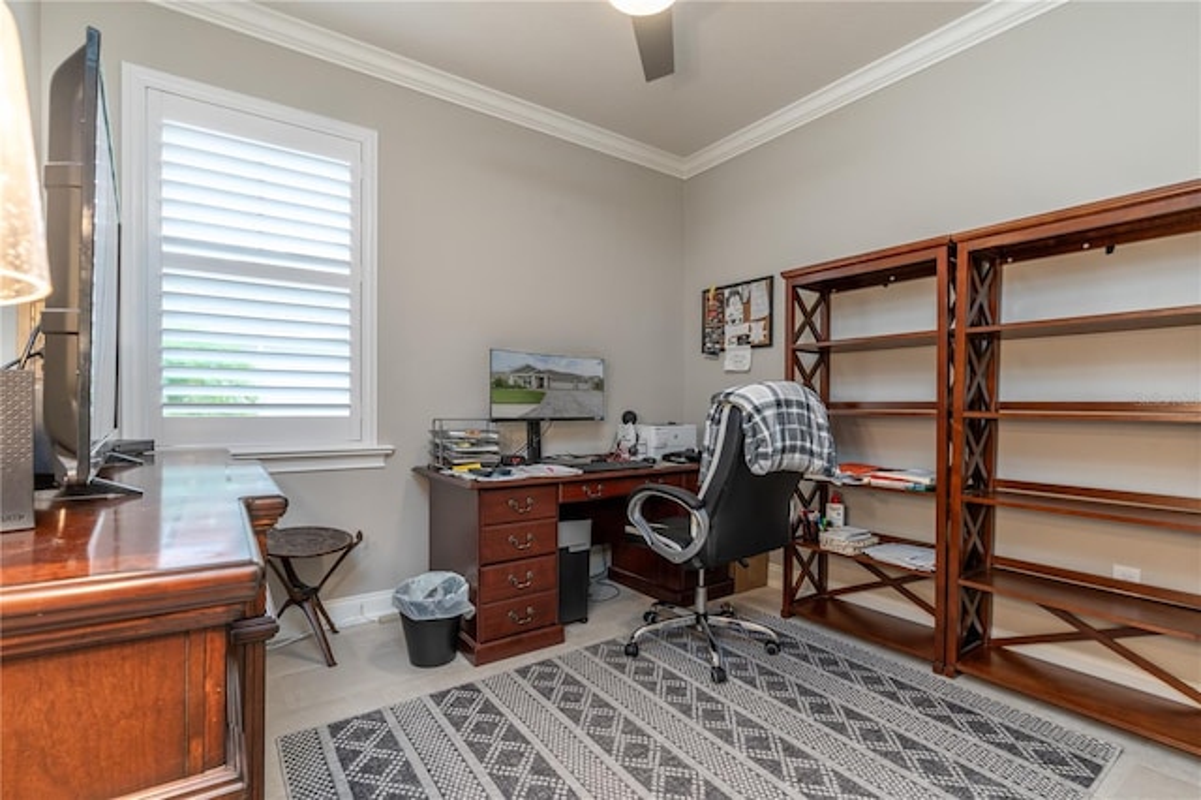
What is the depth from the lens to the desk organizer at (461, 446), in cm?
285.4
